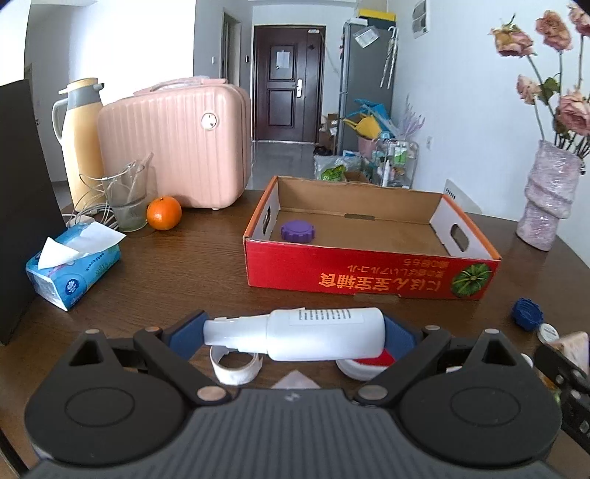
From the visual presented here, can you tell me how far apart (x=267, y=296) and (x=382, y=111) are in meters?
2.442

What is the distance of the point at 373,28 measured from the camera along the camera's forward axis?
2092 millimetres

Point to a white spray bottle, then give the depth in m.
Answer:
(317, 334), 0.120 m

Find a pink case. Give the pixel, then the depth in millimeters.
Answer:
[173,144], 428 millimeters

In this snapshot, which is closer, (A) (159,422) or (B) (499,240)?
(A) (159,422)

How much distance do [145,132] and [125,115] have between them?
5.7 cm

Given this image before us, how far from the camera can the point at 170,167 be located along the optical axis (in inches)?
17.83

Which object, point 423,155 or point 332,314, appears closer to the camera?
point 332,314

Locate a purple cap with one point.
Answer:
[298, 231]

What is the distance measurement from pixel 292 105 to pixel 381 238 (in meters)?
4.423

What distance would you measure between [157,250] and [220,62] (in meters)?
3.288

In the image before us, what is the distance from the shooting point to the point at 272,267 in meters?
0.313

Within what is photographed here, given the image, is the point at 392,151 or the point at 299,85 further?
the point at 299,85

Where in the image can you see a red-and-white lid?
(369, 363)

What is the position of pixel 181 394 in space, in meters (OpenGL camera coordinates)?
(-0.029, -0.039, -0.060)

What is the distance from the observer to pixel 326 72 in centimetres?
383.5

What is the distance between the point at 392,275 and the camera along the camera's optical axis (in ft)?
0.998

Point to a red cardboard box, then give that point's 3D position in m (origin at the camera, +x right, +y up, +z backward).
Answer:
(369, 267), at (0.085, -0.025, -0.301)

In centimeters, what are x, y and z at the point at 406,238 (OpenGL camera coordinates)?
(19.7, 1.2, -45.4)

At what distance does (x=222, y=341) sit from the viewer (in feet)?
0.409

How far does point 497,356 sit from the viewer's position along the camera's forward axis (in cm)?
7.2

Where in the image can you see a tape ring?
(236, 367)

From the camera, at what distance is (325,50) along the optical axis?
362.0 cm
